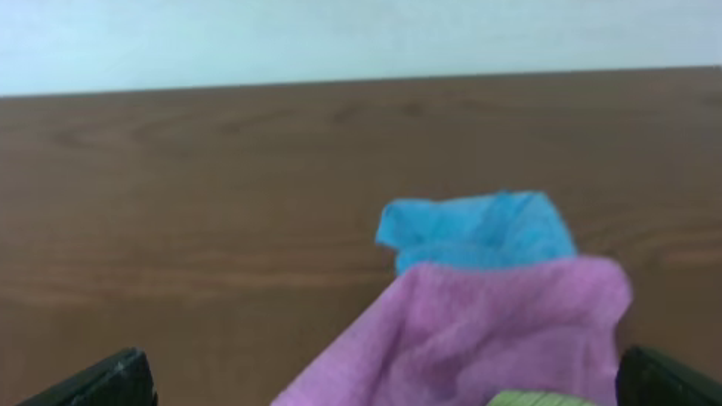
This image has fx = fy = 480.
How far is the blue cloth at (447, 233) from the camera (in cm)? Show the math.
Actual span: about 16.4 cm
Opposite edges: (376, 239), (565, 225)
Span in the image = sqrt((565 - 376)^2 + (239 - 225)^2) = 190 px
Depth = focal length * actual span / span in the image = 480 * 16.4 / 190 = 41.4 cm
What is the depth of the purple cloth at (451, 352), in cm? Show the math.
Actual span: about 25.2 cm
Opposite edges: (273, 401), (626, 306)
Span in the image = sqrt((626 - 273)^2 + (401 - 306)^2) = 366 px
Depth = focal length * actual span / span in the image = 480 * 25.2 / 366 = 33.0 cm
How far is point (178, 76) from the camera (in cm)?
65.8
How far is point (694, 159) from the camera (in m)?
0.533
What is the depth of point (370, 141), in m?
0.559
